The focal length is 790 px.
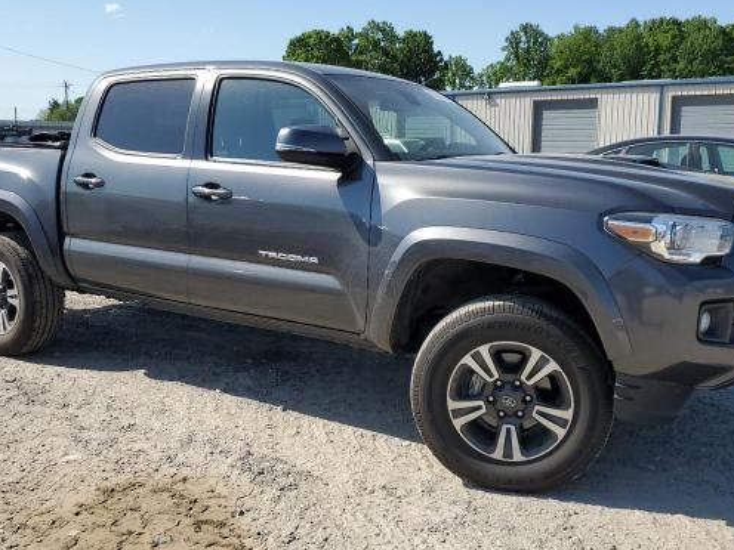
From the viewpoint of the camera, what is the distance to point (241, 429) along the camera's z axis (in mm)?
4190

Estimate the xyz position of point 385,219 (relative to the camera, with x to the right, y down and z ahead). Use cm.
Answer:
(9, -26, 369)

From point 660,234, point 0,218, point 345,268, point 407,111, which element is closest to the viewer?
point 660,234

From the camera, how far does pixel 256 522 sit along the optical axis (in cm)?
318

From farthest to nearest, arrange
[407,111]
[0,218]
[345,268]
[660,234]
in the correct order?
[0,218] → [407,111] → [345,268] → [660,234]

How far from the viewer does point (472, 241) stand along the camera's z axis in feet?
11.3

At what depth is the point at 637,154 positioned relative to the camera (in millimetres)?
10299

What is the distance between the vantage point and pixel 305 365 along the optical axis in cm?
533

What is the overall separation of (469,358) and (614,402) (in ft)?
2.08

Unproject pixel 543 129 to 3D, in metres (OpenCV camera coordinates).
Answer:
(6.09, -5.02, 27.16)

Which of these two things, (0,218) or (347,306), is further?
(0,218)

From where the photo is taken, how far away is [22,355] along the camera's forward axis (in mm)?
5363

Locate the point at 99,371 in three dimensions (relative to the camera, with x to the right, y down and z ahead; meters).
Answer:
(-1.76, 0.64, 5.15)

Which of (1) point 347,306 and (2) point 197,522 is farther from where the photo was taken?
(1) point 347,306

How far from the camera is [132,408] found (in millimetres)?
4474

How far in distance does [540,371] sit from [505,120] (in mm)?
25342

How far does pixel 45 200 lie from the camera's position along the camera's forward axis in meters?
4.96

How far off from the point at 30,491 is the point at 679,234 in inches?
116

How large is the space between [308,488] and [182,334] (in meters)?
2.88

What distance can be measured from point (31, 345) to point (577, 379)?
3.72 m

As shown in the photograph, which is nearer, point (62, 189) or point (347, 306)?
point (347, 306)

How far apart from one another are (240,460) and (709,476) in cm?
221

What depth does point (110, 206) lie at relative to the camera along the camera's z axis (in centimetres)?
467
